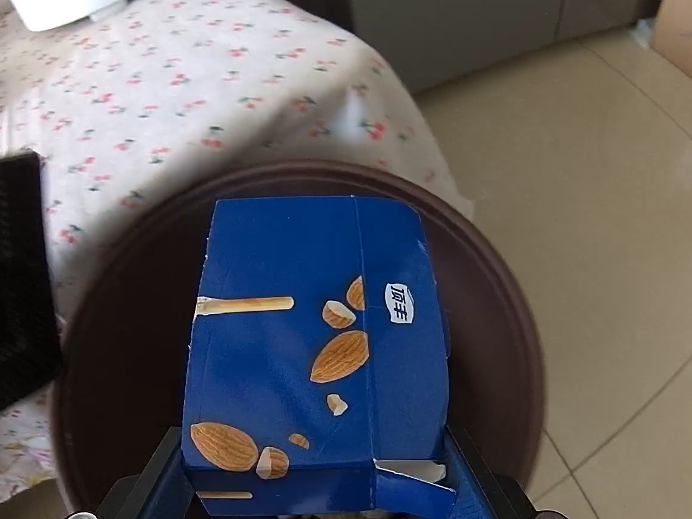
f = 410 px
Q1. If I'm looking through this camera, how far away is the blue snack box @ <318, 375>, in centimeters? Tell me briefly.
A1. From where the picture was taken, the blue snack box @ <318, 375> is about 9.8 centimeters away.

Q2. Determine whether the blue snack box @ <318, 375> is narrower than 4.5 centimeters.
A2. No

